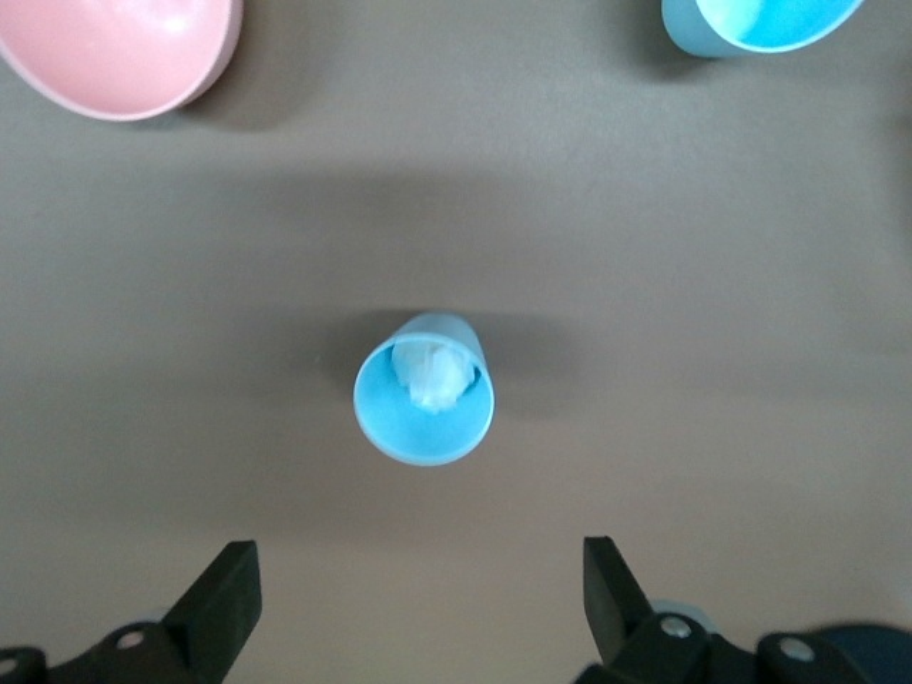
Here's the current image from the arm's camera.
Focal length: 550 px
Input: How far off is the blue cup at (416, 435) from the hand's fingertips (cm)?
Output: 17.3
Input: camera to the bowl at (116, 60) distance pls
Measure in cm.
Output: 31.1
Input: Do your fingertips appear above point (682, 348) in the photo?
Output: no
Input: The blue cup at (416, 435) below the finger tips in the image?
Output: no
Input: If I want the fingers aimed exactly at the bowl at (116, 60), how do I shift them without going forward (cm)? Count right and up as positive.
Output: [-18.3, 20.3]
